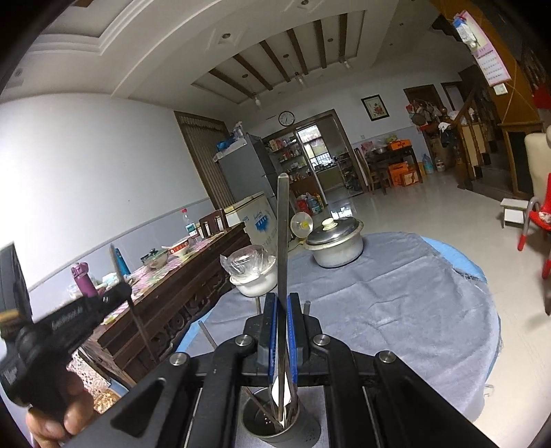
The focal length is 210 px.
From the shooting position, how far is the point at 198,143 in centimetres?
281.6

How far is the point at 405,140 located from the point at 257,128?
3.25 m

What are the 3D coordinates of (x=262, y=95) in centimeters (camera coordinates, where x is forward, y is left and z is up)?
(352.4, 33.8, 296.8)

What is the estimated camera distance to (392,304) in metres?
0.40

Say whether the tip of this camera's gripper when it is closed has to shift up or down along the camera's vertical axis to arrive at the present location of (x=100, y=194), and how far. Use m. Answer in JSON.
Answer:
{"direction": "up", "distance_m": 0.436}

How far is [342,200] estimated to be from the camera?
4573mm

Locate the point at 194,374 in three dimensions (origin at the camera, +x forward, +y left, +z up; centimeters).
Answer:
(6.2, 3.1, -4.9)

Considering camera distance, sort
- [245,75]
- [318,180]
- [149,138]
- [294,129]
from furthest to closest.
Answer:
[318,180] > [294,129] > [245,75] > [149,138]

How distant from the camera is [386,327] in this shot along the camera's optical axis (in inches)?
14.00

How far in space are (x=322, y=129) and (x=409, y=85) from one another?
8.279ft

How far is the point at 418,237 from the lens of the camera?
0.59m

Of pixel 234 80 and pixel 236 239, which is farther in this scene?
pixel 234 80

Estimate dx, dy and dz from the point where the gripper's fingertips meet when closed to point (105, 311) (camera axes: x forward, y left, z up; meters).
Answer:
(0.010, 0.162, -0.027)

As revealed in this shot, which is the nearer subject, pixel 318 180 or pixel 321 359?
pixel 321 359

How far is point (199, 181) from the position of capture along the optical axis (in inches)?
103.17

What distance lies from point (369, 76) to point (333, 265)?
499.7cm

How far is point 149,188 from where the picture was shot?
1.78 m

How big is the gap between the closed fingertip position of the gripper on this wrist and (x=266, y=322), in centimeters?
3.9

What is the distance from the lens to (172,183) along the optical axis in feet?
6.97

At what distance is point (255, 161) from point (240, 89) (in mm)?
1470

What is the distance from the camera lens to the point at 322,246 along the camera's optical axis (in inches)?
25.43

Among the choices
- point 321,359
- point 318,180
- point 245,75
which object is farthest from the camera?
point 318,180

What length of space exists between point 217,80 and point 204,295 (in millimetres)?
3146

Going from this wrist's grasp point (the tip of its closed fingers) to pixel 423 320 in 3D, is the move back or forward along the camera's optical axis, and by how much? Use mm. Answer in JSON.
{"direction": "forward", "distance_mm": 189}

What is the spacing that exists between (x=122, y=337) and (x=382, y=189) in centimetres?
436.9

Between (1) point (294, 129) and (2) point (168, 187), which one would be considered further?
(1) point (294, 129)

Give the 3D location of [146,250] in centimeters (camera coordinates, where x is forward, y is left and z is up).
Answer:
(159.6, 116.5, -6.5)
